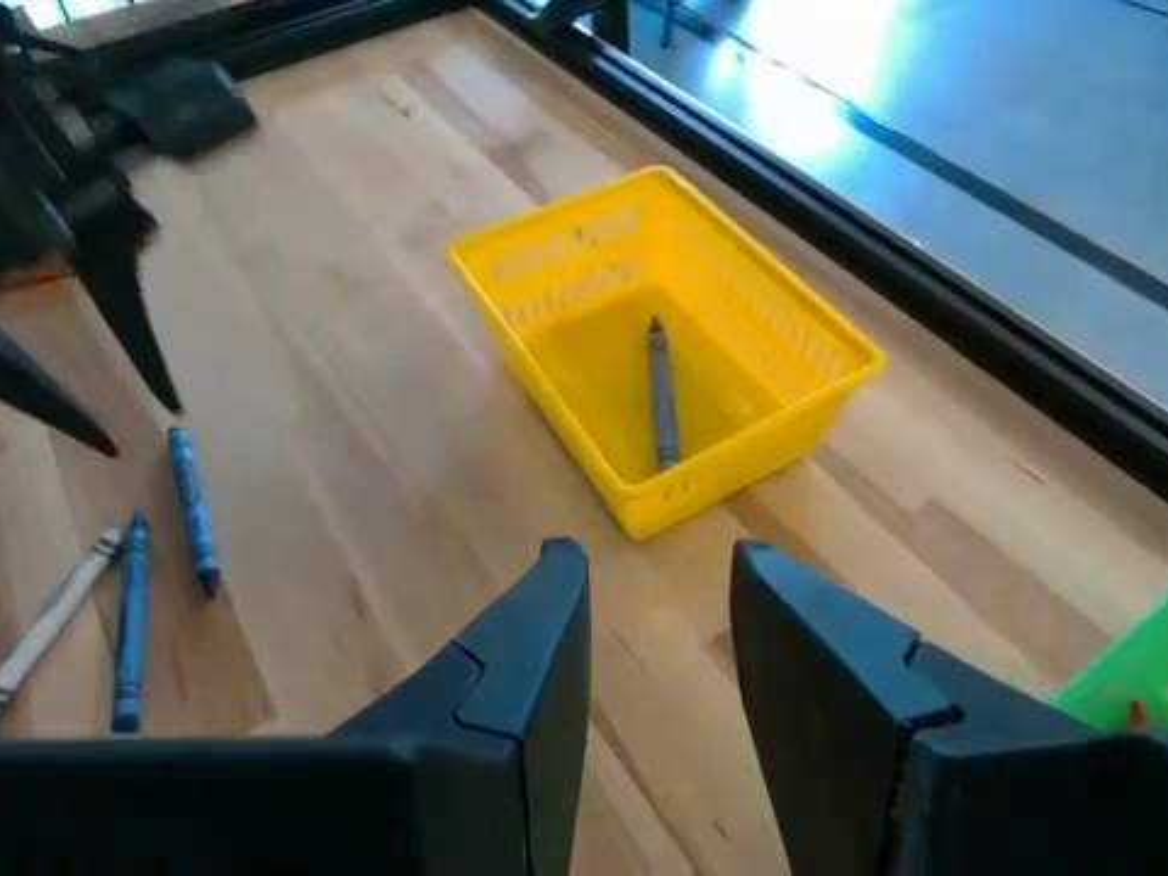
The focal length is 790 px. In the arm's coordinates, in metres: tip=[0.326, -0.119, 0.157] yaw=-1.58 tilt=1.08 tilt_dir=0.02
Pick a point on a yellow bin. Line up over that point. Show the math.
Yellow bin: at (621, 256)
Spot straight below the gripper: (667, 867)
Offset right in the image ≈ -0.007 m
Offset up in the image ≈ 0.256 m
Image right, in the arm's axes = (cos(yaw), sin(yaw)) = (cos(-1.58), sin(-1.58)) = (-0.009, -1.000)
Image up, in the arm's axes = (-sin(yaw), cos(yaw)) = (1.000, -0.009)
Move = offset right * image right + offset up * image up = -0.007 * (-0.009, -1.000) + 0.256 * (1.000, -0.009) = (0.256, 0.005) m
New position = tip + move = (0.326, -0.119) + (0.256, 0.005) = (0.582, -0.114) m
Distance to move = sqrt(0.256^2 + 0.005^2) = 0.256 m
Lined up to begin with (within 0.02 m)? 0.256 >= 0.02, so no
